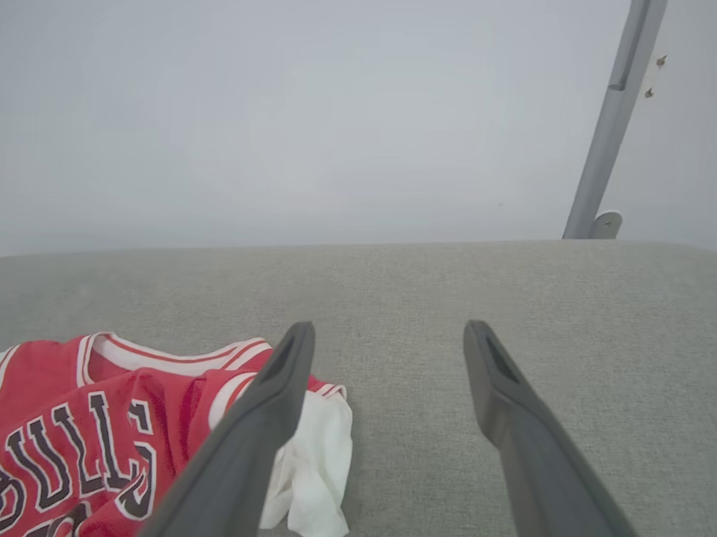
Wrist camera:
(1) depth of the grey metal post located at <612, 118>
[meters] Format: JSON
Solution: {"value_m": 0.486}
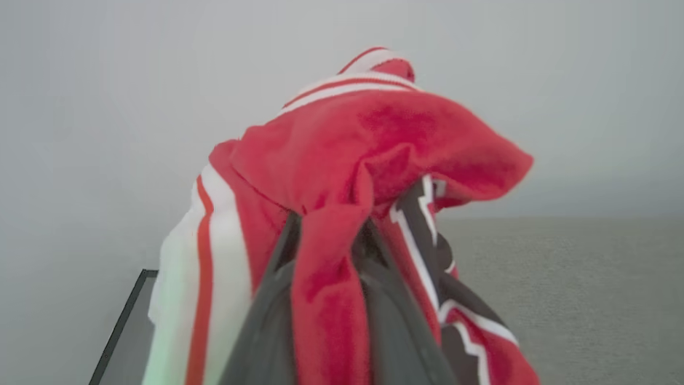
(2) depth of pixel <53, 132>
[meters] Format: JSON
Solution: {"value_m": 0.579}
